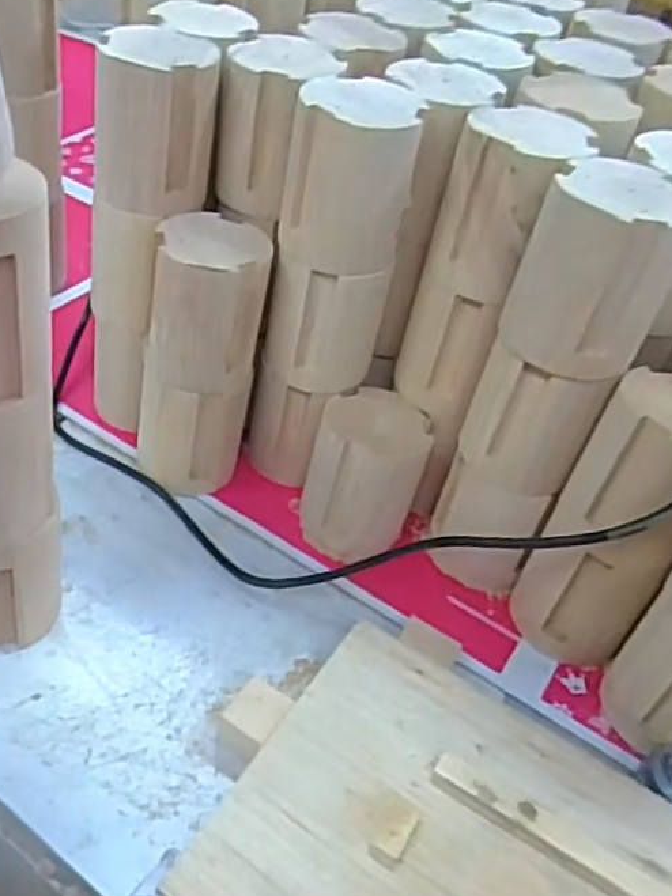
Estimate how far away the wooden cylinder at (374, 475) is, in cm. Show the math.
Opposite edges: (390, 391), (333, 560)
True size ≈ 13.1 cm
Size in the image = √((390 - 333)² + (560 - 391)²) = 178 px
Focal length ≈ 850 px
Depth = focal length × true size / size in the image = 850 × 13.1 / 178 = 62.6 cm
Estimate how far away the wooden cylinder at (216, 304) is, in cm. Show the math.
Opposite edges: (215, 214), (194, 392)
True size ≈ 12.7 cm
Size in the image = √((215 - 194)² + (392 - 214)²) = 179 px
Depth = focal length × true size / size in the image = 850 × 12.7 / 179 = 60.3 cm
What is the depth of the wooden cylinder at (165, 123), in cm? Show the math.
Opposite edges: (158, 25), (156, 219)
True size ≈ 12.9 cm
Size in the image = √((158 - 156)² + (219 - 25)²) = 194 px
Depth = focal length × true size / size in the image = 850 × 12.9 / 194 = 56.5 cm
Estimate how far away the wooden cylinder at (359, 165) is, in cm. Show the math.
Opposite edges: (366, 78), (331, 275)
True size ≈ 12.8 cm
Size in the image = √((366 - 331)² + (275 - 78)²) = 200 px
Depth = focal length × true size / size in the image = 850 × 12.8 / 200 = 54.4 cm
